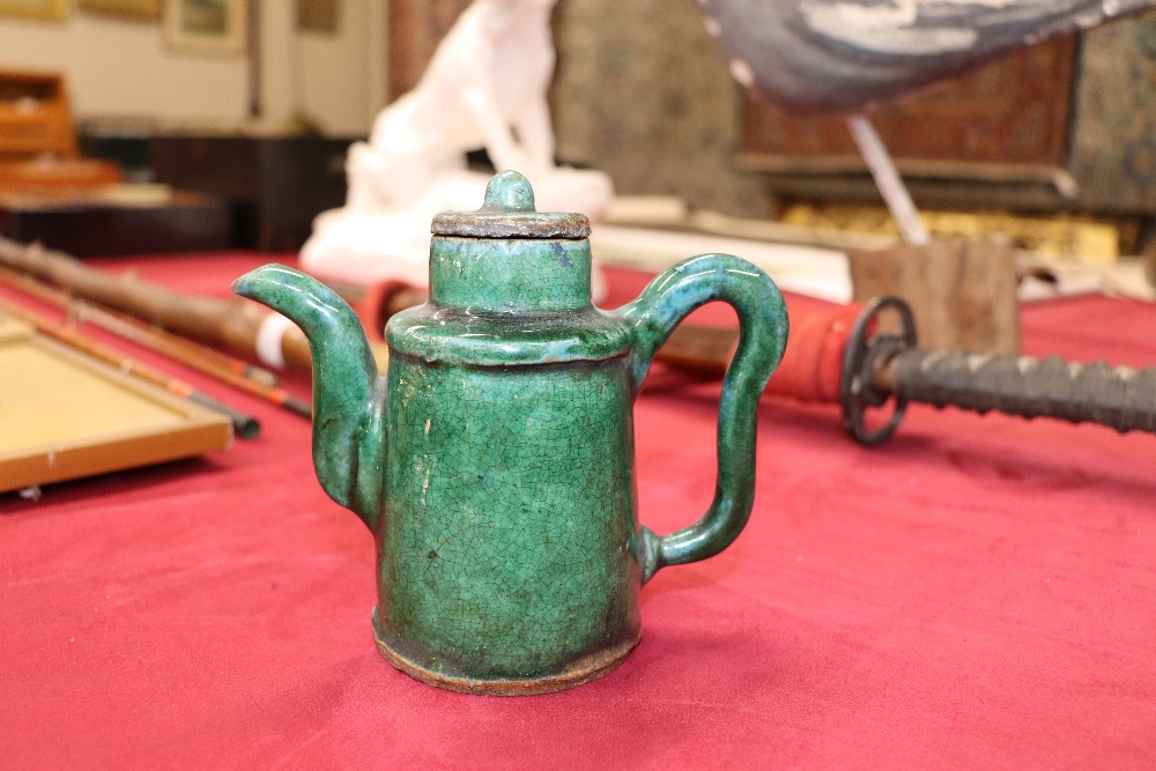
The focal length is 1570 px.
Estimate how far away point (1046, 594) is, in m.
0.634
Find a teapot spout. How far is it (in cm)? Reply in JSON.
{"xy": [334, 385], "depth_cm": 54.5}
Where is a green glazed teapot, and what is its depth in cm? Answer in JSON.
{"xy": [516, 444], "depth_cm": 52.0}
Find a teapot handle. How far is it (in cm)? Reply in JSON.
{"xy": [733, 398], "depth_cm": 55.8}
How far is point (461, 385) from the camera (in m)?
0.519
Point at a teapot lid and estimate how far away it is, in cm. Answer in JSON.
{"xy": [510, 215], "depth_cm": 52.2}
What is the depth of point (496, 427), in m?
0.520
